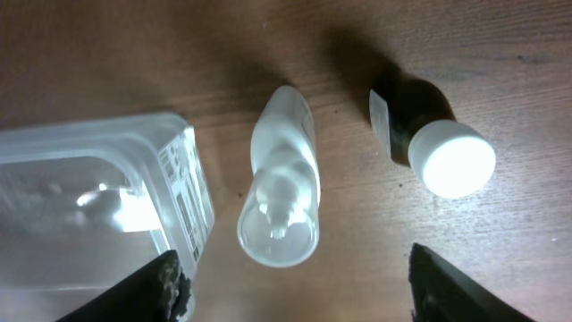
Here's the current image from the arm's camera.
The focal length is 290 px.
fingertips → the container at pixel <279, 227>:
32 mm
